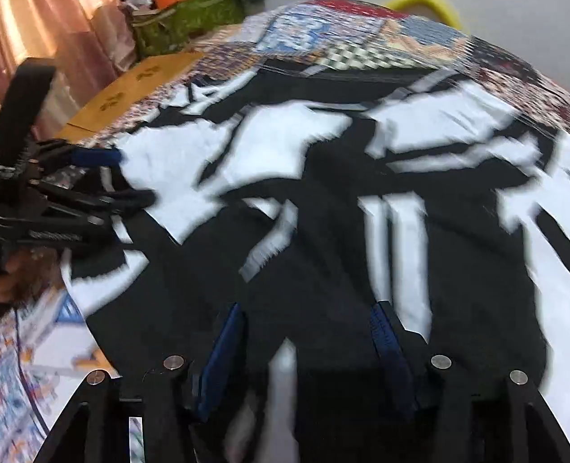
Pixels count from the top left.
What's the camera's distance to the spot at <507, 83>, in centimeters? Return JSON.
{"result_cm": 28.8}
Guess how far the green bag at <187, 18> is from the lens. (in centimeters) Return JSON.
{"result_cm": 102.3}
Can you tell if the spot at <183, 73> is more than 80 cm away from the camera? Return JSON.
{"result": false}
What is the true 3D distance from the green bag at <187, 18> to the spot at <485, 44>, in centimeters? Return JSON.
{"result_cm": 131.7}
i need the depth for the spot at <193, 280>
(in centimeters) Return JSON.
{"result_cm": 13.0}
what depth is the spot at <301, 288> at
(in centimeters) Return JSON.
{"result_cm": 11.9}
